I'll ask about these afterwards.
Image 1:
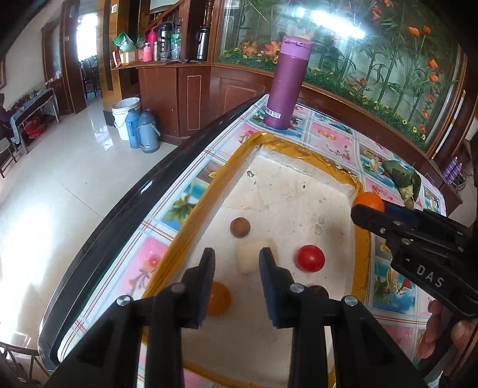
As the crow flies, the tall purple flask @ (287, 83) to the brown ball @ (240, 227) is 0.306 m.
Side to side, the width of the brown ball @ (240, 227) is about 0.022 m.
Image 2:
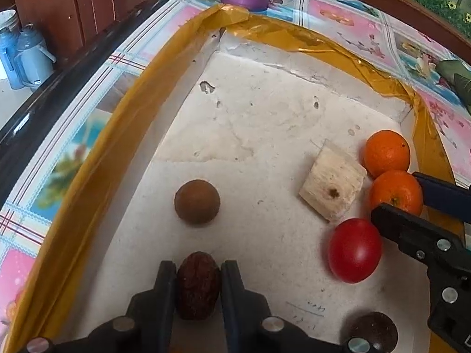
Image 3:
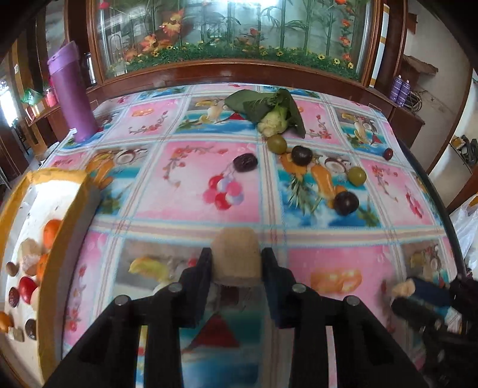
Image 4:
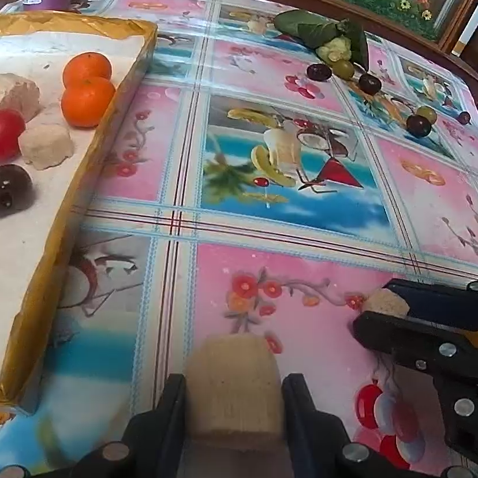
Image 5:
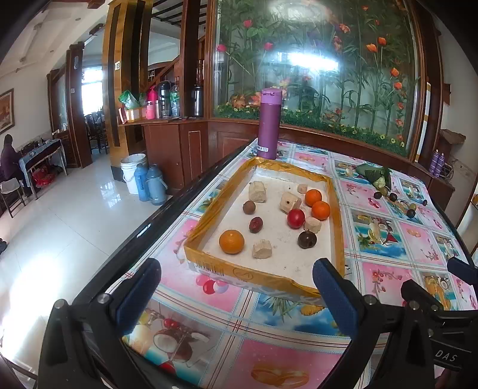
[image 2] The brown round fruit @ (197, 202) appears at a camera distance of 0.127 m.
